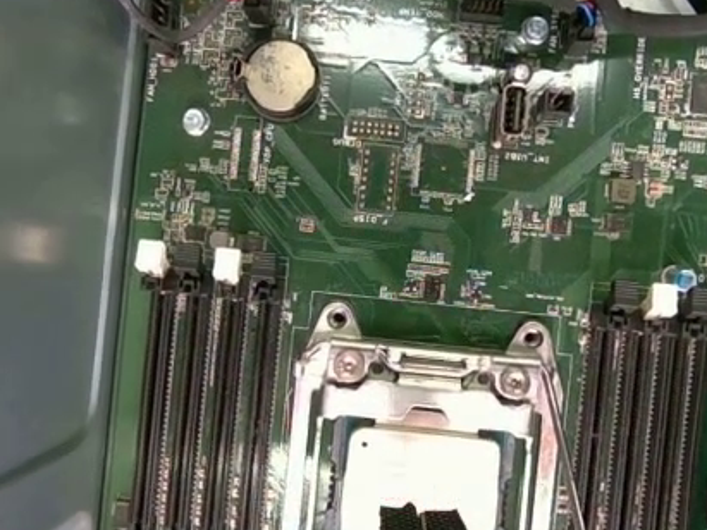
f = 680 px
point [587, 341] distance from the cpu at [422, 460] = 2 inches
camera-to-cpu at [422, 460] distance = 7 inches
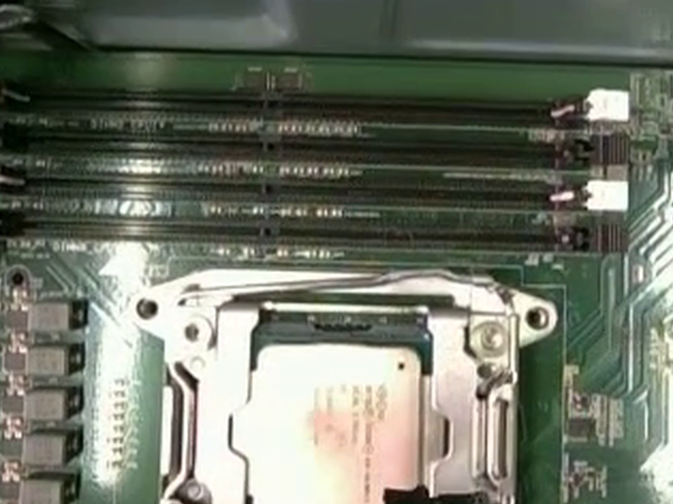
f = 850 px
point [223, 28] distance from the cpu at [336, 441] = 4 inches
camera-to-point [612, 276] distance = 8 inches
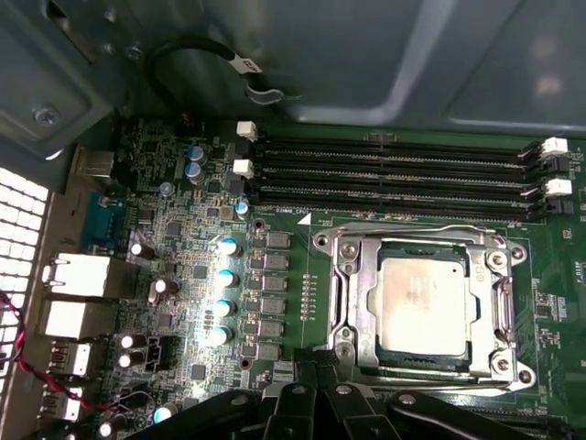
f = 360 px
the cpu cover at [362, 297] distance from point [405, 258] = 1 inch
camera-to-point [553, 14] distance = 5 inches
